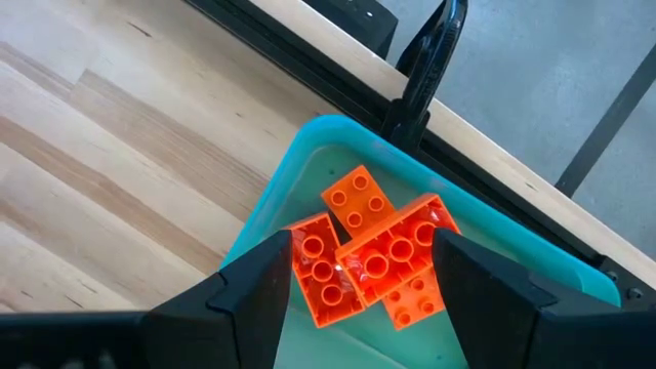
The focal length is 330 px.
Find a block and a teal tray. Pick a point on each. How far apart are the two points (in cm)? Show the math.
Block: pixel (356, 200), depth ≈ 20.1 cm
Teal tray: pixel (361, 342), depth ≈ 23.2 cm
Gap across the image ≈ 10.1 cm
Depth gap = 23.2 - 20.1 = 3.1 cm
Distance = √(gap across the image² + depth gap²) = √(10.1² + 3.1²) = 10.6 cm
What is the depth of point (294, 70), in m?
0.20
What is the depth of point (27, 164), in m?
0.21
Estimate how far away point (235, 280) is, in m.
0.07
